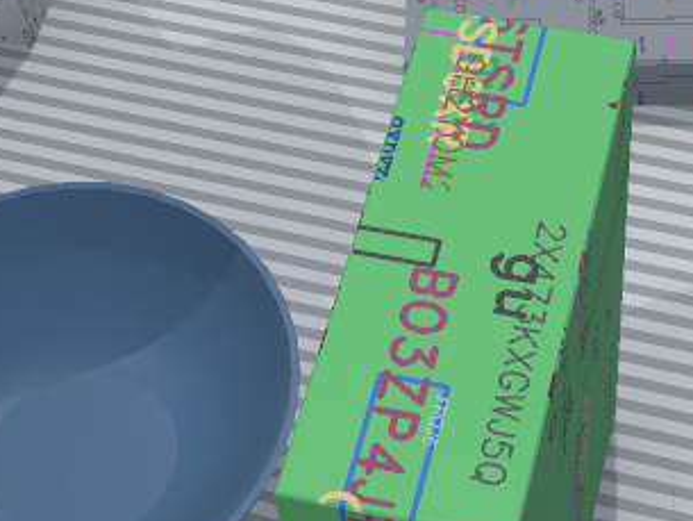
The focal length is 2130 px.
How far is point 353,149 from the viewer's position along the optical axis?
0.84 meters

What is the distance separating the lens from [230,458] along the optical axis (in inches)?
29.86

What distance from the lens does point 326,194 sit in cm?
83.4

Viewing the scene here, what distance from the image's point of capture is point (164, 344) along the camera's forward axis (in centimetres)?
79.1

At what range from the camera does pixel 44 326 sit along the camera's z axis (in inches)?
31.40

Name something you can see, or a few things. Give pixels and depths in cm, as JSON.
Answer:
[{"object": "bowl", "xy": [55, 399], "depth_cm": 78.9}]

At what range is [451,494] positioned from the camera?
0.52 m

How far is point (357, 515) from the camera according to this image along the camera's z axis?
52.1cm
